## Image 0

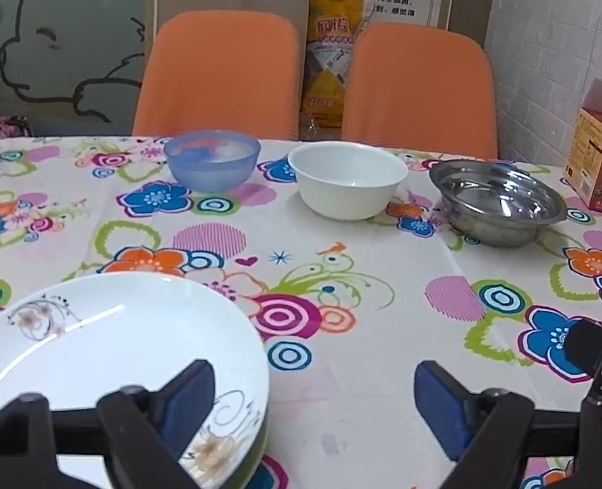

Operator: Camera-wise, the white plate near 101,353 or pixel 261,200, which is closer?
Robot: The white plate near 101,353, it seems.
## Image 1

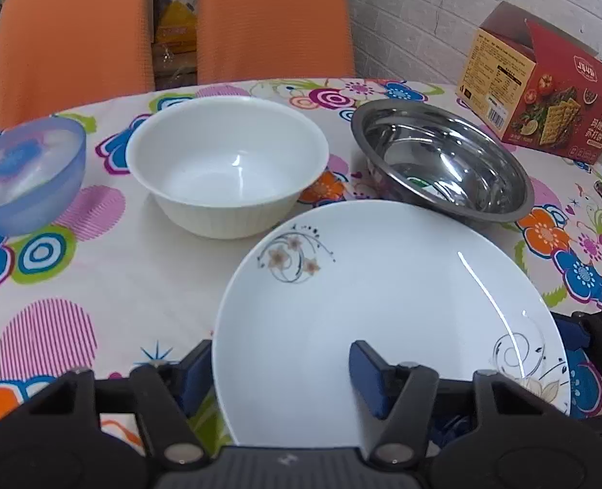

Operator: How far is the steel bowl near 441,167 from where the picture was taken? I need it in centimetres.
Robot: Around 25.8 centimetres.
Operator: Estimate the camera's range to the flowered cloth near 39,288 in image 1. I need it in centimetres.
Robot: The flowered cloth near 39,288 in image 1 sits about 15.9 centimetres away.
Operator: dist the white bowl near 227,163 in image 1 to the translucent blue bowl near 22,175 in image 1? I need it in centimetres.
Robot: Straight line: 16.2 centimetres.
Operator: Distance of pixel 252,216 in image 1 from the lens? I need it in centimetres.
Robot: 17.0 centimetres from the camera.
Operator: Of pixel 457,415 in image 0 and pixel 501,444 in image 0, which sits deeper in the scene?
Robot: That would be pixel 457,415 in image 0.
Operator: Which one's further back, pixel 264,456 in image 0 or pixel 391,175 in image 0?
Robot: Pixel 391,175 in image 0 lies farther out.
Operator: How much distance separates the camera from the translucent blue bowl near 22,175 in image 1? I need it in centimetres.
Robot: Somewhere near 20.7 centimetres.
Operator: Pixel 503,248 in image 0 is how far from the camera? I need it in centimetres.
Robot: It's 41.1 centimetres away.
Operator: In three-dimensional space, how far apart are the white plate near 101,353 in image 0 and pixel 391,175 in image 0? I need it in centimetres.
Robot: About 31.0 centimetres apart.
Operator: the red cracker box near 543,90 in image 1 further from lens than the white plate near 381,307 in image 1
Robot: Yes
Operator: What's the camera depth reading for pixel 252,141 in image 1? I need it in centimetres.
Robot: 23.2 centimetres from the camera.
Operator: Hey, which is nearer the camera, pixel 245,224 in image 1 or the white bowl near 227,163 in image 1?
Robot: Pixel 245,224 in image 1 is nearer.
